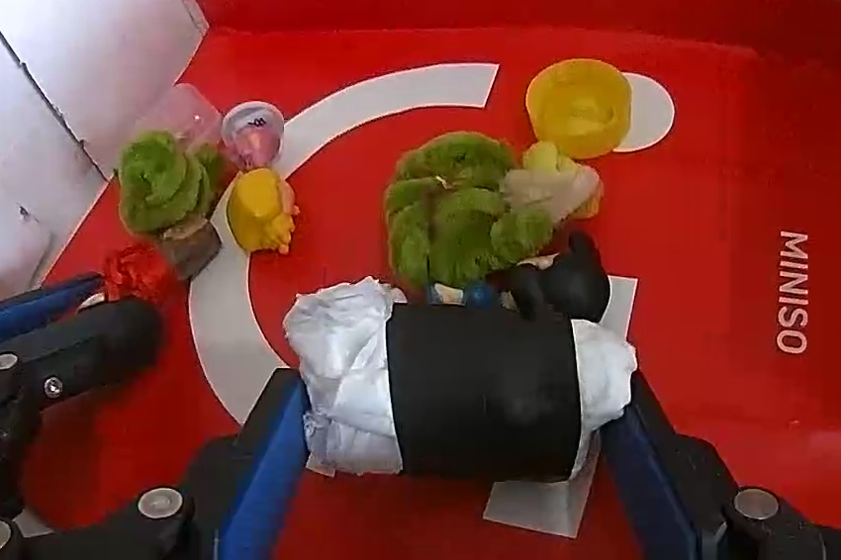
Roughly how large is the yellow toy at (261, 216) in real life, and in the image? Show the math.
Physical size ≈ 2.3 cm
Edge pixels: (261, 251), (263, 169)
Size in pixels = √((263 − 261)² + (251 − 169)²) = 82 px
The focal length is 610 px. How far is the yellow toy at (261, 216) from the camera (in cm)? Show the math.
Depth = focal length × physical size / size in pixels = 610 × 2.3 / 82 = 17.1 cm
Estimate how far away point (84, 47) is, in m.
0.19
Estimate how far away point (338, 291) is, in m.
0.12
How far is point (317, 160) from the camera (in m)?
0.19
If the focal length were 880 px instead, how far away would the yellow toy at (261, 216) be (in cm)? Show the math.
Depth = focal length × physical size / size in pixels = 880 × 2.3 / 82 = 24.7 cm
